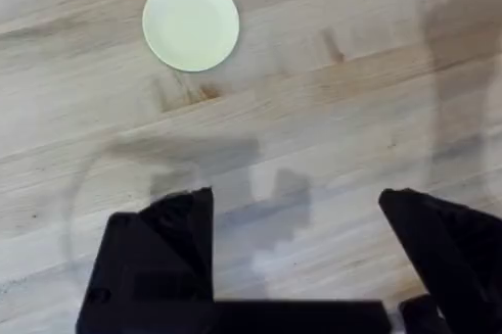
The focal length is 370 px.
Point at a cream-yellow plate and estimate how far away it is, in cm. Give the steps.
Location: (189, 12)
Edge pixels: (143, 27), (238, 27)
Apparent size = 238 − 143 = 95 px
True size ≈ 11.3 cm
Distance = focal length × true size / apparent size = 370 × 11.3 / 95 = 44.0 cm
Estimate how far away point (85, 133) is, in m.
0.439
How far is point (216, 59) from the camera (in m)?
0.446
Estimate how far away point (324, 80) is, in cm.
46.8
